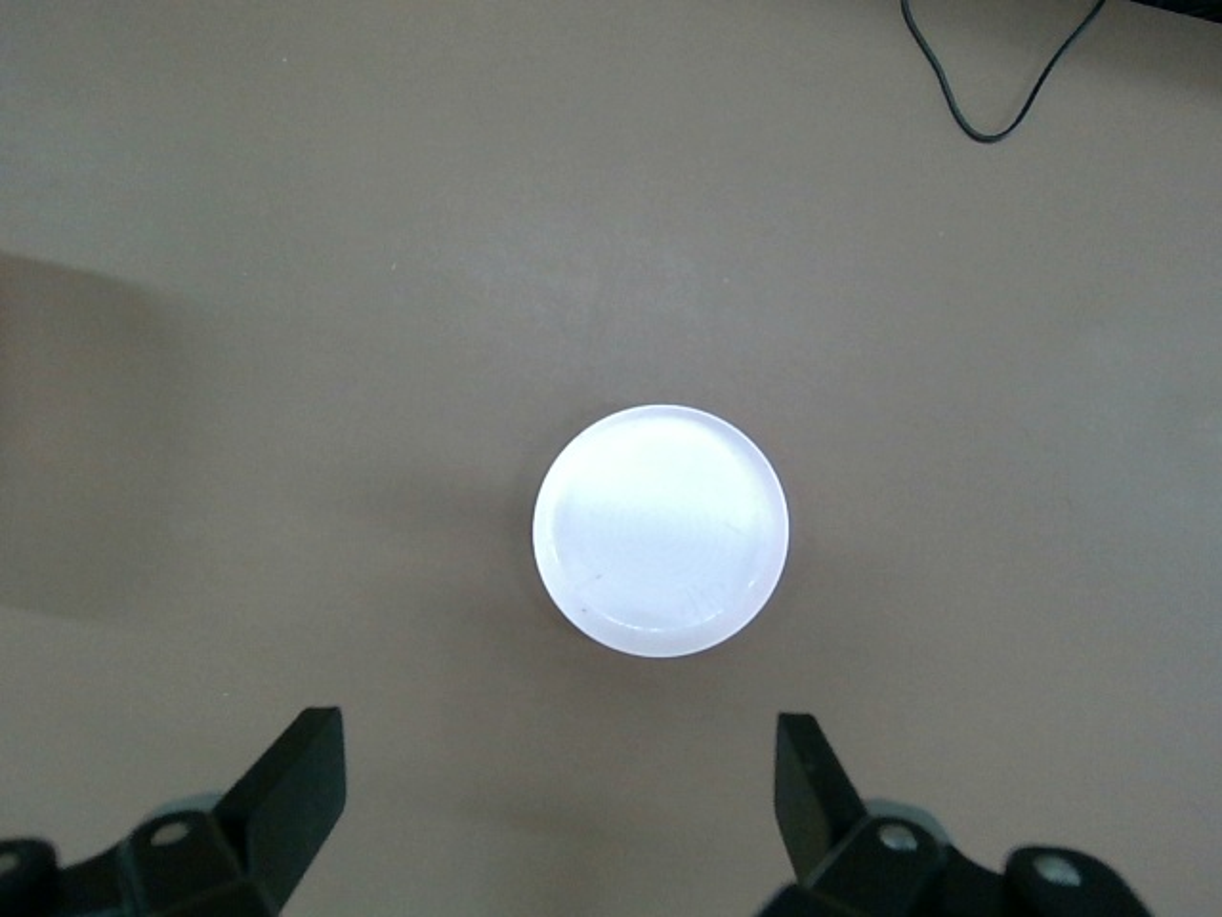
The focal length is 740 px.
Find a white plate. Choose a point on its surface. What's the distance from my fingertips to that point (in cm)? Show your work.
Where the fingertips would meet: at (567, 730), depth ≈ 16.4 cm
White plate: at (659, 511), depth ≈ 54.8 cm
Forward = object depth − fingertip depth = 54.8 − 16.4 = 38.4 cm
Right of the fingertips ≈ 4.3 cm
Down from the fingertips ≈ -2.3 cm
Distance = √(forward² + right² + down²) = √(38.4² + 4.3² + (-2.3)²) = 38.7 cm
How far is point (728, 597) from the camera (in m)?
0.55
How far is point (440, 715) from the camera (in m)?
0.56
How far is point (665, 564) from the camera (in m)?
0.55
